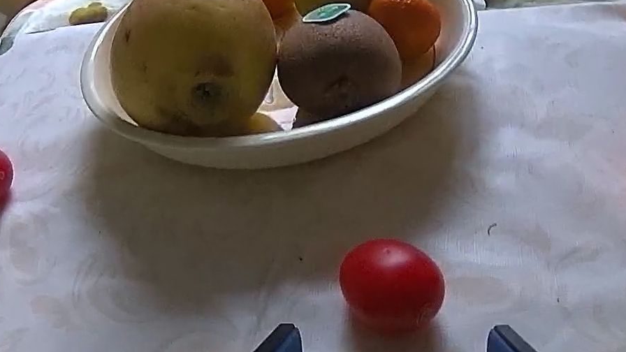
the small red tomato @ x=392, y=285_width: 32 millimeters.
